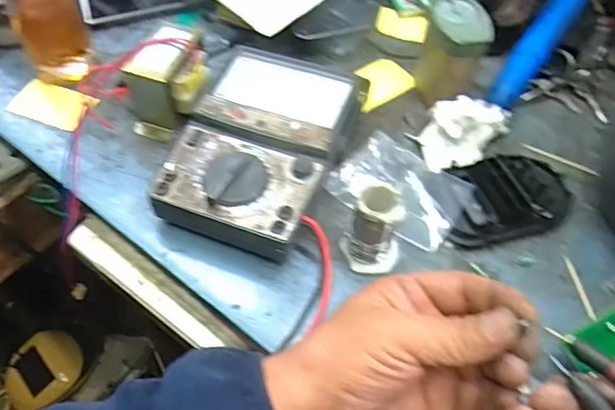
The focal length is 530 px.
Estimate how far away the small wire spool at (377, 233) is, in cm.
36.1
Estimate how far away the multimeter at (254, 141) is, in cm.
41.1
